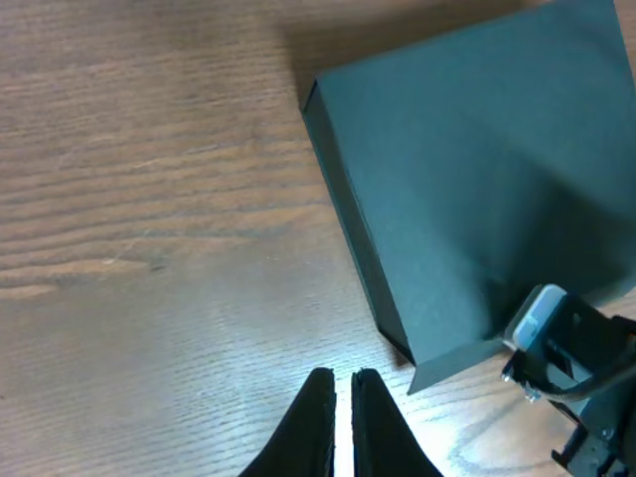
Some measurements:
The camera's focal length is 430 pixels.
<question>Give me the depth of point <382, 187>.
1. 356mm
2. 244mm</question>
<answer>2.</answer>
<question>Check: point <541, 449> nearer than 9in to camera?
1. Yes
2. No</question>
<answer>2.</answer>
